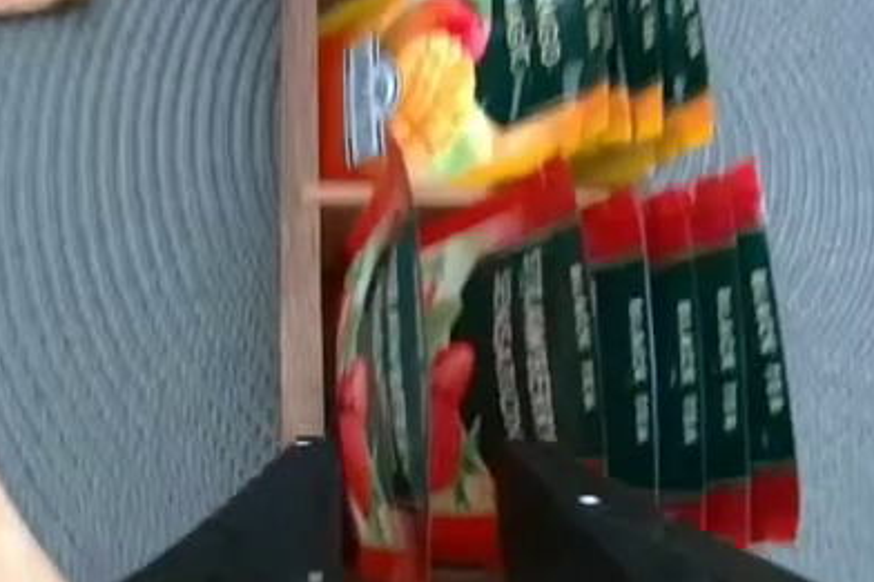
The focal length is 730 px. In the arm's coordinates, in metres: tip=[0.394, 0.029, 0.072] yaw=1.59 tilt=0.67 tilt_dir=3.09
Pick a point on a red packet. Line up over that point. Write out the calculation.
Red packet: pixel (400, 402)
Where the gripper would land: (415, 455)
Error right in the picture ~ -0.002 m
Error up in the picture ~ 0.008 m
Picture right, in the arm's axes = (cos(yaw), sin(yaw)) = (cos(1.59), sin(1.59)) = (-0.019, 1.000)
Picture up, in the arm's axes = (-sin(yaw), cos(yaw)) = (-1.000, -0.019)
Move = error right * picture right + error up * picture up = -0.002 * (-0.019, 1.000) + 0.008 * (-1.000, -0.019) = (-0.008, -0.002) m
New position = tip + move = (0.394, 0.029) + (-0.008, -0.002) = (0.386, 0.027) m
Length of the move = sqrt((-0.008)**2 + (-0.002)**2) = 0.008 m
Lined up to begin with (within 0.02 m)? 0.008 < 0.02, so yes
